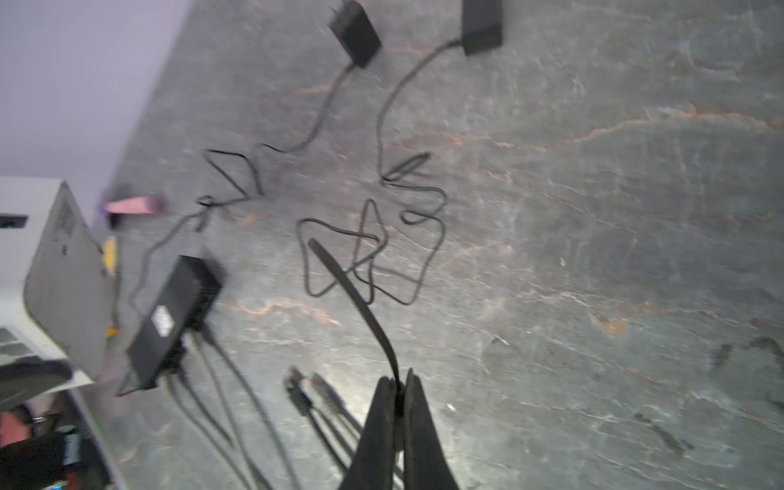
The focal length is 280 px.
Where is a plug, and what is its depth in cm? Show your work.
Pixel: (352, 27)
Endpoints: (341, 43), (370, 23)
Size in the image = √((370 - 341)² + (43 - 23)²) = 35 px
Actual size ≈ 3.9 cm
Distance = focal length · actual size / size in the image = 280 · 3.9 / 35 = 31.2 cm
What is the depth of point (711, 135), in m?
0.19
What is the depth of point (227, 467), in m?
0.28
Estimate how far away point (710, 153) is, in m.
0.18
